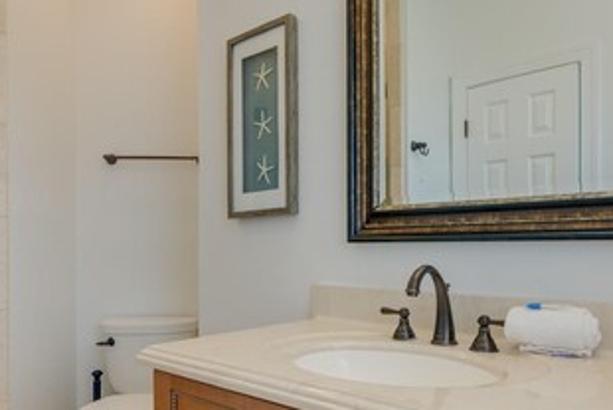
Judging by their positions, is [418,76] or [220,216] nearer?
[418,76]

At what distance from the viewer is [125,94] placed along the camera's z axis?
2749mm

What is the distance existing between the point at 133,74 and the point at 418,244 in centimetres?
204

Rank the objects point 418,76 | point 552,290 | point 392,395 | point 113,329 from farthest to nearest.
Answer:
point 113,329
point 418,76
point 552,290
point 392,395

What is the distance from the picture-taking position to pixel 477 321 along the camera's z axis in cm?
104

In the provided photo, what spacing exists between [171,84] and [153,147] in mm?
338

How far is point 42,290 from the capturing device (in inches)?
89.8

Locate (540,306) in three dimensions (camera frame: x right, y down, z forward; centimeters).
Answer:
(45, 19, 91)

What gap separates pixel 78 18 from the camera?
108 inches

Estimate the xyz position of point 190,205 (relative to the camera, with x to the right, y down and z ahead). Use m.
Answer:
(-0.58, 0.02, 2.70)

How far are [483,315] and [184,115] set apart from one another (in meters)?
2.11

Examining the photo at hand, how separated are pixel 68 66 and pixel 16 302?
117 cm

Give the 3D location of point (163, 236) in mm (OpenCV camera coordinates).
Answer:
(-719, 180, 2674)

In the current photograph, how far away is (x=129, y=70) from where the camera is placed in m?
2.76

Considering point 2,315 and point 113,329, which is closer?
point 2,315

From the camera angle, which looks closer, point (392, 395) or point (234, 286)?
point (392, 395)

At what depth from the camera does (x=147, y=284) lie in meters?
2.65

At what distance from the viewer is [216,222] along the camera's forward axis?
1831mm

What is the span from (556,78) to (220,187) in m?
1.16

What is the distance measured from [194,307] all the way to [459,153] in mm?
1842

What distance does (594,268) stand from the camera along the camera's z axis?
0.93 metres

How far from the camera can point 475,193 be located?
1128mm

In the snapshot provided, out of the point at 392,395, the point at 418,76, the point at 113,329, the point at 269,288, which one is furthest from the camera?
the point at 113,329
